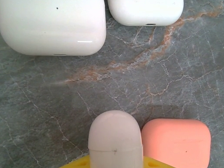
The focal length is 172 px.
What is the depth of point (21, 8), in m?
0.087
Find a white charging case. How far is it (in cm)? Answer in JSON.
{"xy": [115, 145], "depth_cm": 5.8}
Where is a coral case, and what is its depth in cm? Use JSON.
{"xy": [176, 145], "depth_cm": 12.0}
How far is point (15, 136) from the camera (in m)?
0.103
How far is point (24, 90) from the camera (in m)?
0.105
